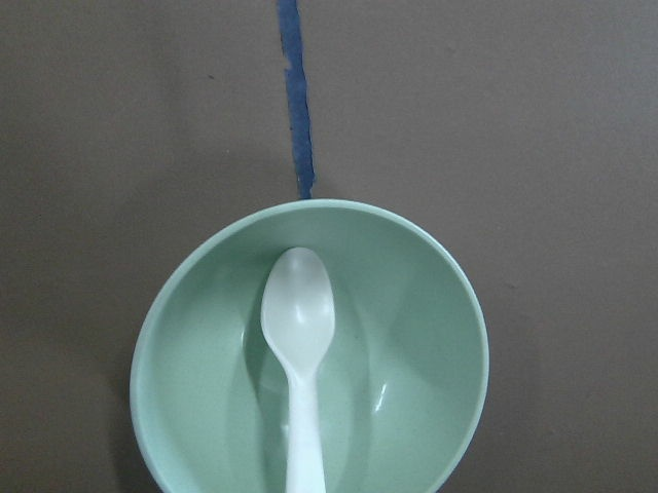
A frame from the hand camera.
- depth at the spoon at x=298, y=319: 8.0 in.
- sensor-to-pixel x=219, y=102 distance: 8.3 in.
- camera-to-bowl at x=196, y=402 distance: 7.6 in.
